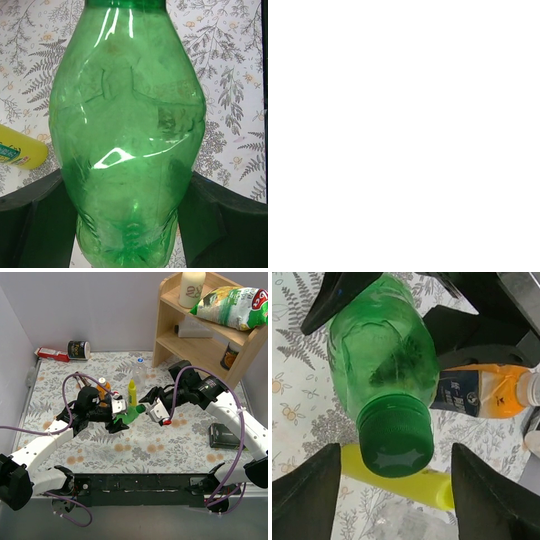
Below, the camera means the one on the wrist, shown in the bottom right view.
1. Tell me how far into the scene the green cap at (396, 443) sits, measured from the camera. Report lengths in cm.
13.7
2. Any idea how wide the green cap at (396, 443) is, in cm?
2.9
